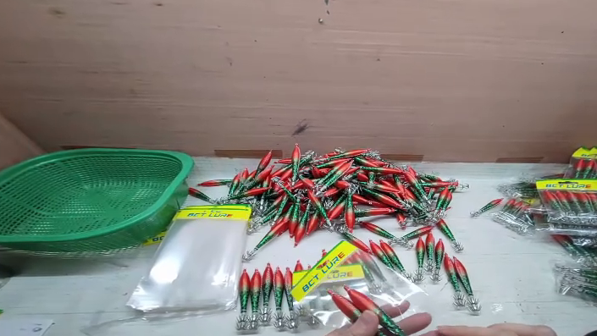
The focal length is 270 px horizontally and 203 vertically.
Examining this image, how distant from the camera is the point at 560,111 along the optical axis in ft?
1.369

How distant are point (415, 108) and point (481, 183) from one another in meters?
0.260

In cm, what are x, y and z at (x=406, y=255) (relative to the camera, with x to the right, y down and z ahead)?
(15.8, 16.9, 34.8)

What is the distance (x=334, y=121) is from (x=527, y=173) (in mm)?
437

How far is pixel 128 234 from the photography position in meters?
0.399

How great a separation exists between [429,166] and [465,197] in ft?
0.366

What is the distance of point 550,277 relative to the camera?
0.282 meters

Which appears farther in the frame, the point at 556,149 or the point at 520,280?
the point at 556,149

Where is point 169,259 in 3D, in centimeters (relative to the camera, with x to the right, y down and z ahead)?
(-17.0, 16.2, 36.2)

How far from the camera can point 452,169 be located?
0.543 meters

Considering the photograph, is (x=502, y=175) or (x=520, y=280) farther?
(x=502, y=175)

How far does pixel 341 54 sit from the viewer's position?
41.9 cm

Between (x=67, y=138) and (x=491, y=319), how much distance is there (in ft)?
2.500

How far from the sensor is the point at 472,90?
1.401 feet

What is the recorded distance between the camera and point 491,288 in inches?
11.04

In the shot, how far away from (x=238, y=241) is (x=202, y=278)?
3.20 inches

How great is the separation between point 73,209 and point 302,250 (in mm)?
420

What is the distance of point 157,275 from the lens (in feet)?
1.133

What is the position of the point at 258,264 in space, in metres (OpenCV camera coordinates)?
(-0.059, 0.183, 0.368)

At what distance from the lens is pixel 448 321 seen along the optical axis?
9.74 inches
